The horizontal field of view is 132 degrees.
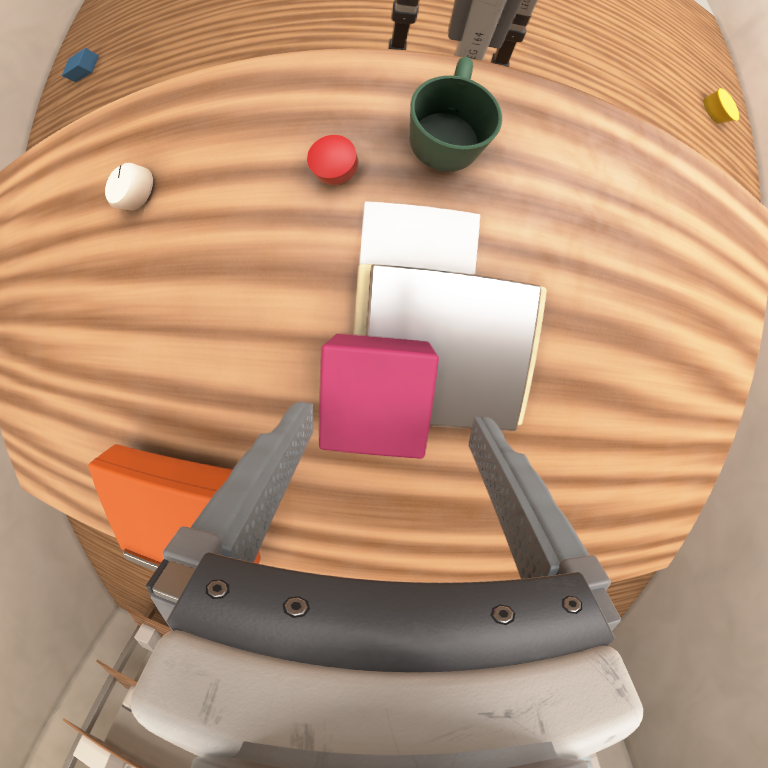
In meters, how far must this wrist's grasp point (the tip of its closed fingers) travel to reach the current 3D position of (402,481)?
0.155

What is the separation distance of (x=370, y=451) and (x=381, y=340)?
7.4cm

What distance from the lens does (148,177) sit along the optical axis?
0.683 ft

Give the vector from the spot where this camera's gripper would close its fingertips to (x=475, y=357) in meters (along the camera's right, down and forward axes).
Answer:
(0.064, -0.041, 0.075)

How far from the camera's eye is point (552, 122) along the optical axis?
199 mm

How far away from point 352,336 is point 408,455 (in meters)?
0.089

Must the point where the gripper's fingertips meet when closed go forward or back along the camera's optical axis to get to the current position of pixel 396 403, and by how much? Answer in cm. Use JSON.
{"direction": "forward", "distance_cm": 3.3}

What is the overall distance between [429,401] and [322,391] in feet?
0.213

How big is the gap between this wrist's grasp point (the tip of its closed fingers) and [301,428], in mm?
48

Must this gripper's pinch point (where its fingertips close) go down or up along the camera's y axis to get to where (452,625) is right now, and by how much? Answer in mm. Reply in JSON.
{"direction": "down", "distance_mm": 21}

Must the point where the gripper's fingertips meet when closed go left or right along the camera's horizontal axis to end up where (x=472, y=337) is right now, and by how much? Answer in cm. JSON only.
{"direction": "right", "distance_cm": 6.1}

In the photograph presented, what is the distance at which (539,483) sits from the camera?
0.107 metres

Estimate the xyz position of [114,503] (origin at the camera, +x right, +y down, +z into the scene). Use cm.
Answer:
(-27.0, 12.0, 24.1)

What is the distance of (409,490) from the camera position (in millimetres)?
307

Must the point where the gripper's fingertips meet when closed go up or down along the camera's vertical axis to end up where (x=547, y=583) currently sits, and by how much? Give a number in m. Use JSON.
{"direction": "down", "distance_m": 0.020}

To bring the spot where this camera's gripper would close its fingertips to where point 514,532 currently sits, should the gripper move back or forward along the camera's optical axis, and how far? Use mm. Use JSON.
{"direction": "back", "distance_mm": 72}

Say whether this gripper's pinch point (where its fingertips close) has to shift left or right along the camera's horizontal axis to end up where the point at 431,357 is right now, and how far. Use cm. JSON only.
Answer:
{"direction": "right", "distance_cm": 2.3}

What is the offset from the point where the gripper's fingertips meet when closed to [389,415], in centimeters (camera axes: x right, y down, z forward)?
(-0.1, -0.2, 3.6)

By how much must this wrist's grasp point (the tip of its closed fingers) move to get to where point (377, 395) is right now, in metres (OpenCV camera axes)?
(-0.008, -0.014, 0.032)

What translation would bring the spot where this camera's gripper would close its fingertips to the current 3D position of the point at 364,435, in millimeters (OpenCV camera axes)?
(-17, 11, 40)
